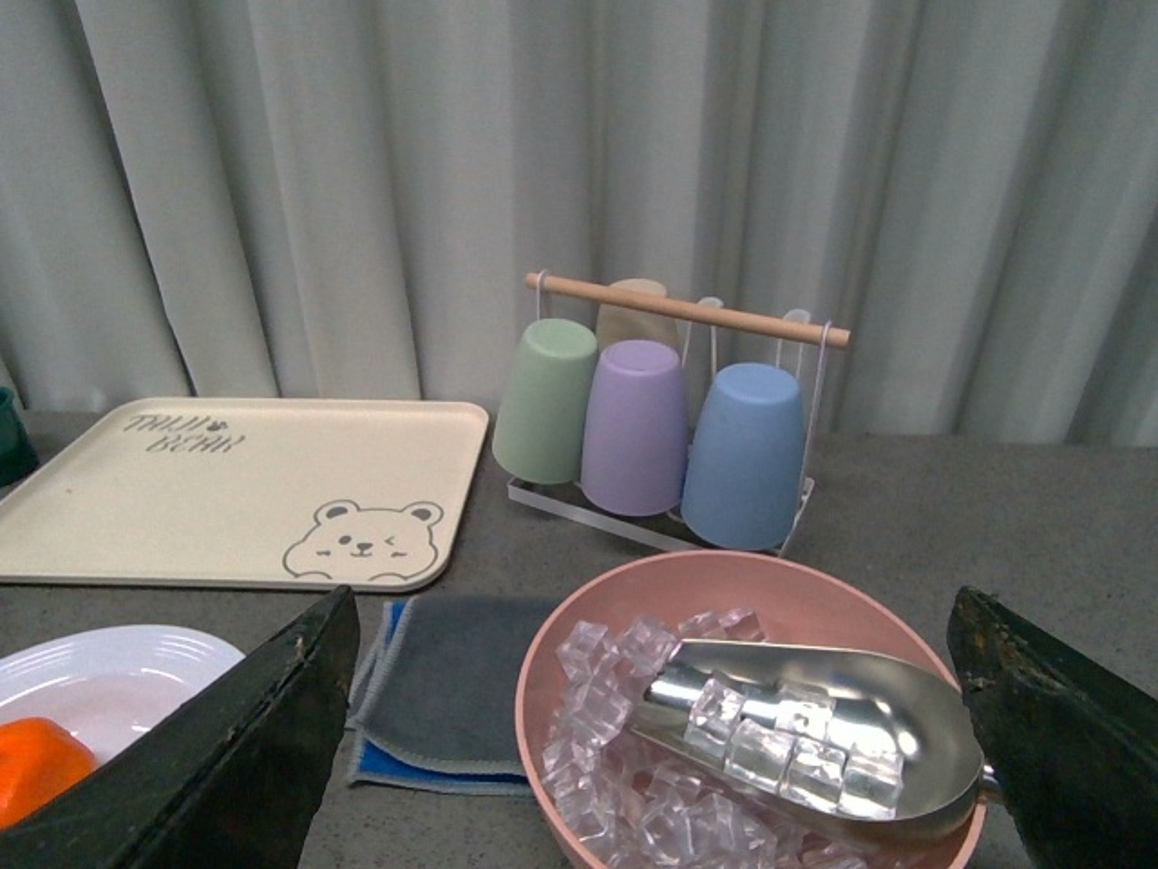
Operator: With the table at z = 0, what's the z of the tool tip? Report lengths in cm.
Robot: 28.7
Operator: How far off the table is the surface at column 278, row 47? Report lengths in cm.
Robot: 34.2
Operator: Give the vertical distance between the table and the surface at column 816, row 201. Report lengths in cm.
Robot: 22.3
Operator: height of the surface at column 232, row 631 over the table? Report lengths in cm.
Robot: 0.0
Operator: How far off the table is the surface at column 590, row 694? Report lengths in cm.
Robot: 7.9
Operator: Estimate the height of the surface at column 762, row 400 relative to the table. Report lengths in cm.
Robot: 16.0
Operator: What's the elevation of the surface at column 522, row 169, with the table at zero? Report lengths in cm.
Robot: 25.0
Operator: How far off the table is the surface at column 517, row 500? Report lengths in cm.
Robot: 0.0
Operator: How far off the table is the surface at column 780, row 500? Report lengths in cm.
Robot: 9.1
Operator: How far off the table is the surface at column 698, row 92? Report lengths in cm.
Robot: 30.8
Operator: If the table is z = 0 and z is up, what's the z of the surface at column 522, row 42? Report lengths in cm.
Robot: 34.3
